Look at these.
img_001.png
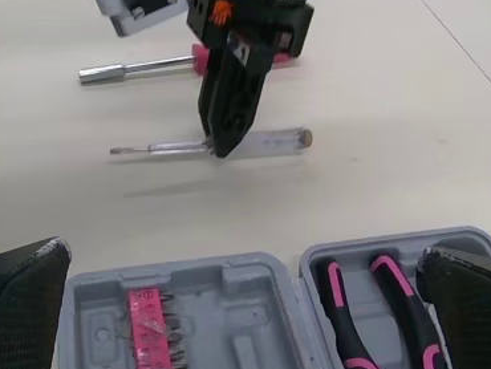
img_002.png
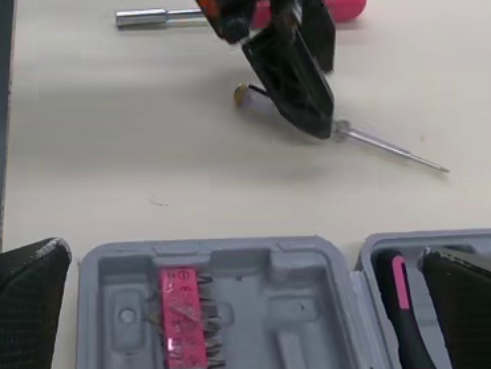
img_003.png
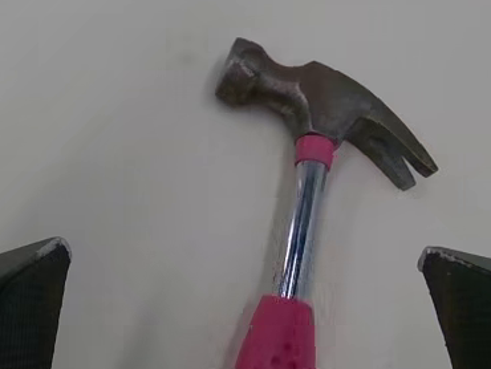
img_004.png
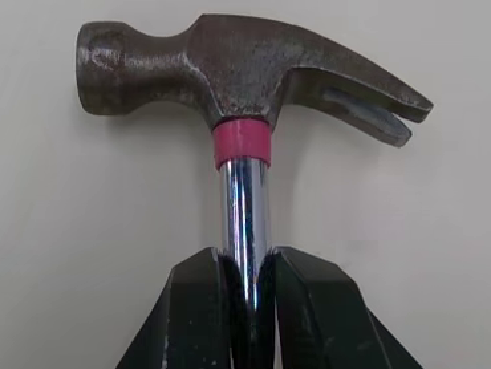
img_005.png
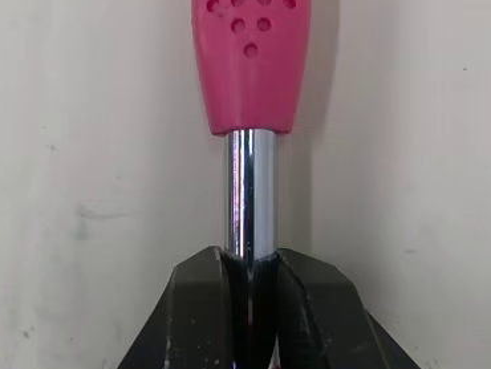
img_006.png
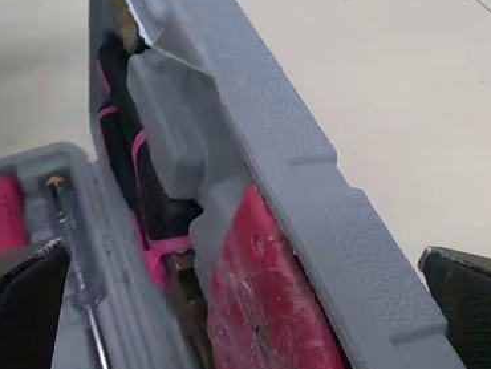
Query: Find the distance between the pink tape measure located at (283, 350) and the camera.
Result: 3.3 inches
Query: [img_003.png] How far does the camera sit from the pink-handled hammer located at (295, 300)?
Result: 5.8 inches
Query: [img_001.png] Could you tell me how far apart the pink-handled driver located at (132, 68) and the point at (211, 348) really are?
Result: 9.1 inches
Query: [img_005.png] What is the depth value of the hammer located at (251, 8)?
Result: 3.7 inches
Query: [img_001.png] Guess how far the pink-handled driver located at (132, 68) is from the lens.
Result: 15.5 inches
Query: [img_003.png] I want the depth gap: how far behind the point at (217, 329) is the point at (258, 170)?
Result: 1.0 inches
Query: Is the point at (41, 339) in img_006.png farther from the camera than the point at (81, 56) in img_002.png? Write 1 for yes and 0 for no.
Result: 0
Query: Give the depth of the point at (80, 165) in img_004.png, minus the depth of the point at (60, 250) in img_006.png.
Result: 0.9 inches
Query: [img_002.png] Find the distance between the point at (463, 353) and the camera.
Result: 3.5 inches
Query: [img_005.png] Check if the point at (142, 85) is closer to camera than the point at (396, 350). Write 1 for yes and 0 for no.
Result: 0
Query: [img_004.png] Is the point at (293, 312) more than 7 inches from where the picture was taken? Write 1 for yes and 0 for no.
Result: 0
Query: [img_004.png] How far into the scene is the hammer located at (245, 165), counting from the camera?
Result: 4.1 inches
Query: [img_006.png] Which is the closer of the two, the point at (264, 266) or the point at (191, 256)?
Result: The point at (264, 266)
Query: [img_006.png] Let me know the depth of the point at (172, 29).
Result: 4.3 inches
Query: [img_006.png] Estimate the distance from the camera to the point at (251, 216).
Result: 3.5 inches
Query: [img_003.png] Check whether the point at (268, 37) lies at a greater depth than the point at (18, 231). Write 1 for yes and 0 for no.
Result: 1
